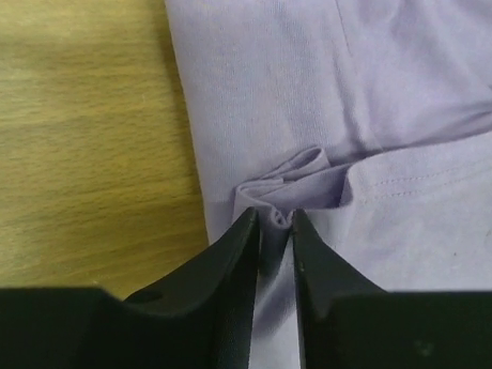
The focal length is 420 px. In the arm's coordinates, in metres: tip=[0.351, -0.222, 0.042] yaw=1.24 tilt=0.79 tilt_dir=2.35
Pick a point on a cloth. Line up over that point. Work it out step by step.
Cloth: pixel (382, 59)
Where the gripper would land: (273, 218)
Error right in the picture ≈ 0.058 m
Error up in the picture ≈ 0.058 m
Picture right, in the arm's axes = (cos(yaw), sin(yaw)) = (cos(1.24), sin(1.24)) = (0.325, 0.946)
Picture up, in the arm's axes = (-sin(yaw), cos(yaw)) = (-0.946, 0.325)
Move = error right · picture right + error up · picture up = 0.058 · (0.325, 0.946) + 0.058 · (-0.946, 0.325) = (-0.036, 0.074) m
Goal = tip + move = (0.351, -0.222) + (-0.036, 0.074) = (0.315, -0.148) m
Length of the move = √((-0.036)² + 0.074²) = 0.082 m
Lined up before moving (within 0.02 m)? 0.082 ≥ 0.02, so no
